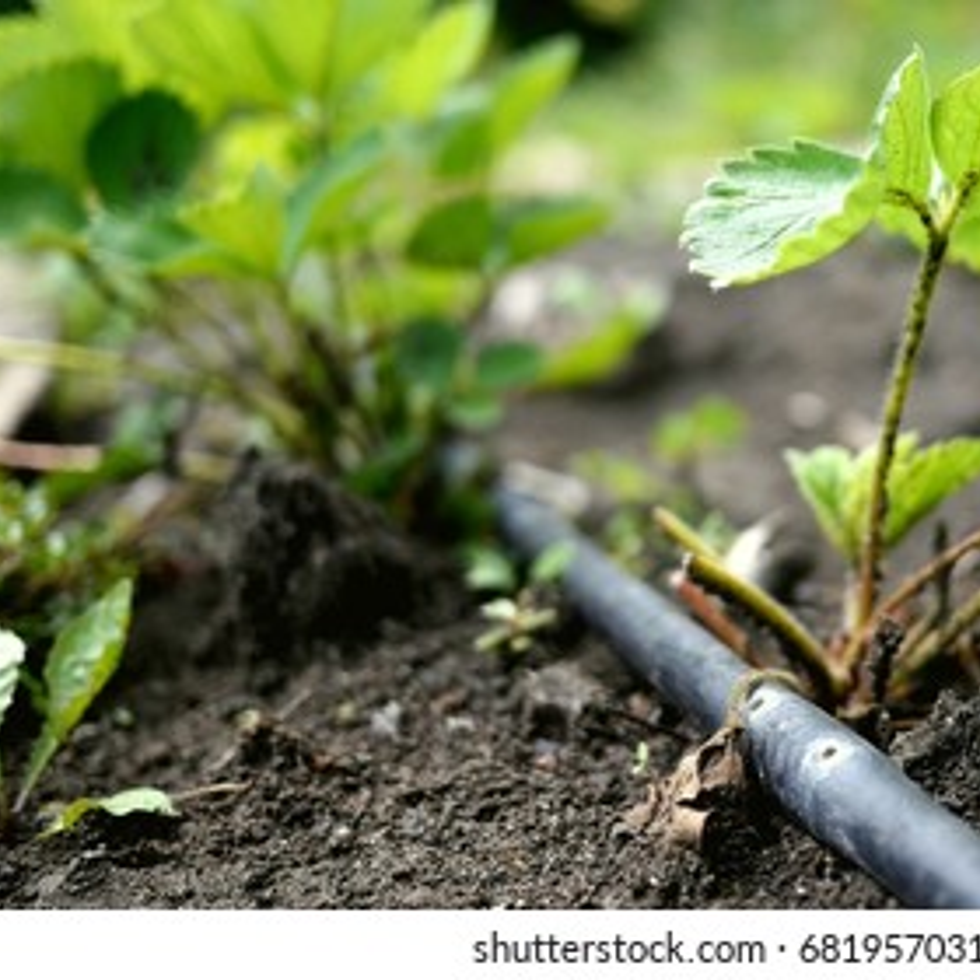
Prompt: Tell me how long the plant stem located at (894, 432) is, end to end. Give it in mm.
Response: About 84 mm

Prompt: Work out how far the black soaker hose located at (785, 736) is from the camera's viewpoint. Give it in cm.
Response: About 40.5 cm

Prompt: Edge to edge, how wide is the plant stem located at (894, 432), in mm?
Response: About 3 mm

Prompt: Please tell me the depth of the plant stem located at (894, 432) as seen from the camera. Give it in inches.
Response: About 16.6 in

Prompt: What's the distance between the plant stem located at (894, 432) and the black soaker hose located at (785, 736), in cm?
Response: About 5.9 cm

